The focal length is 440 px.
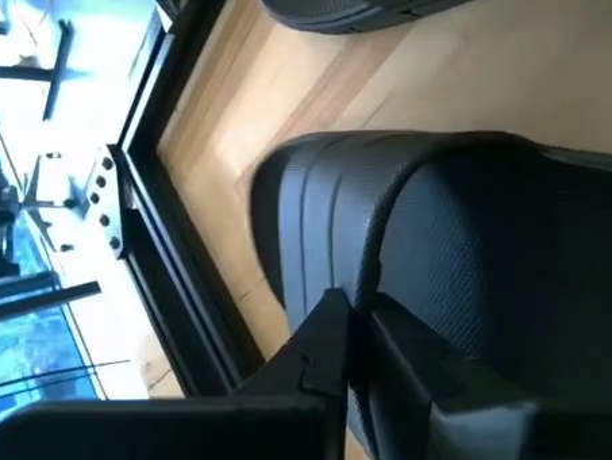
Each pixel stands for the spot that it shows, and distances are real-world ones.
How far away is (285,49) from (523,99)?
11.2 cm

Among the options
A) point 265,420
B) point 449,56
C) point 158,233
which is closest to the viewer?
point 265,420

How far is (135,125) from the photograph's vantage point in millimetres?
293

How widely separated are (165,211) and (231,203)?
0.07 m

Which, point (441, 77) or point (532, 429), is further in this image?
point (441, 77)

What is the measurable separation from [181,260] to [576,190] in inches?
8.70

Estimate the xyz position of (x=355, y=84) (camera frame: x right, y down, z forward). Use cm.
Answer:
(2.1, -6.0, 18.0)

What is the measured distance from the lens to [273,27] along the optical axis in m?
0.21

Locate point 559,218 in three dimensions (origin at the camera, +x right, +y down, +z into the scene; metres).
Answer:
(0.079, -0.004, 0.132)

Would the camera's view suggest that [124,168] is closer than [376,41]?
No

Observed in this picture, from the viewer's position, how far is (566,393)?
132 millimetres

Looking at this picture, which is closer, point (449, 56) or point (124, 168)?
point (449, 56)

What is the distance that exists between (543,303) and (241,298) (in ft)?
0.56

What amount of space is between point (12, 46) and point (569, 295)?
3.36m

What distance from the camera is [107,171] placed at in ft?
1.07

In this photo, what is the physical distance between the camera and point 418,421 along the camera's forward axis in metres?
0.06

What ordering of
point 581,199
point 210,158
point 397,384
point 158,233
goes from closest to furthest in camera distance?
point 397,384 → point 581,199 → point 210,158 → point 158,233

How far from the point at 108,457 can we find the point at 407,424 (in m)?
0.05

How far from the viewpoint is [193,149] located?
269 mm

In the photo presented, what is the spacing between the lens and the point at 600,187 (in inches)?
4.90

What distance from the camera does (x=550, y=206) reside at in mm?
133

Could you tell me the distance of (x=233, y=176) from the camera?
24.2 centimetres

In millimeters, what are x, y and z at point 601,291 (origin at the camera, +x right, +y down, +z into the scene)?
(89, 18, 126)
